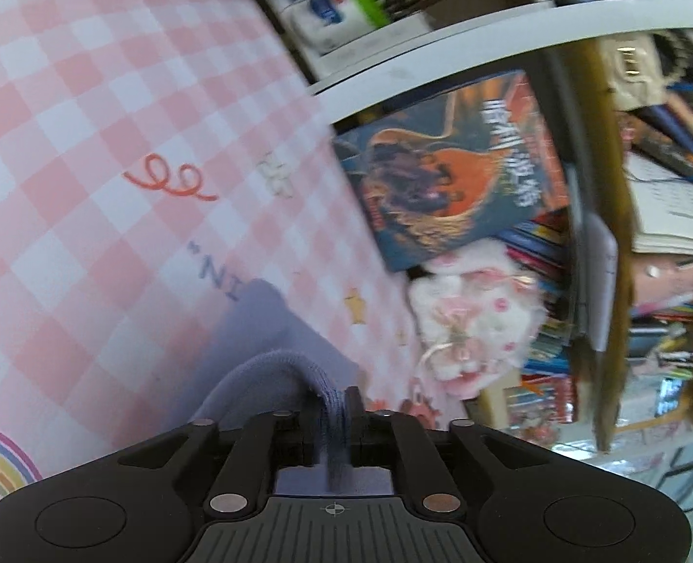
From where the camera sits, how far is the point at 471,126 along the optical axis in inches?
13.60

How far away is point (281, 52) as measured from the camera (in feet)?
1.072

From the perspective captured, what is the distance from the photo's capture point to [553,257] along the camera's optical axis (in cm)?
51.0

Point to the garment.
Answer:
(257, 362)

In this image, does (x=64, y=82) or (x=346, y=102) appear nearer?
(x=64, y=82)

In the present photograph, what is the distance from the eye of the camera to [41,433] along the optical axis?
0.088 meters

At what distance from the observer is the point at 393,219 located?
15.29 inches

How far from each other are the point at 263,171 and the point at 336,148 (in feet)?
0.459

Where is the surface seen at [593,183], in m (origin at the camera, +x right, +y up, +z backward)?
(0.366, 0.153, -0.436)

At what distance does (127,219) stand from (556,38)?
0.401 meters

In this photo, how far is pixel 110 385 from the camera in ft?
0.398

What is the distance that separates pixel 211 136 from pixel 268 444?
0.658ft

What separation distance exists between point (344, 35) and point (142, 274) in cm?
38.8

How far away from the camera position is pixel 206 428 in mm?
86

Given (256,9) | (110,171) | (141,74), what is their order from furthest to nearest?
(256,9)
(141,74)
(110,171)

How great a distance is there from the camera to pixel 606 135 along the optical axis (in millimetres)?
330

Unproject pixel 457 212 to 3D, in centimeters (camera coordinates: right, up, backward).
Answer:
(12.0, 7.6, -37.8)

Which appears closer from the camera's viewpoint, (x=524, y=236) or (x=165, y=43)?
(x=165, y=43)

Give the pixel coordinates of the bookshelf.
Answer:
(651, 216)
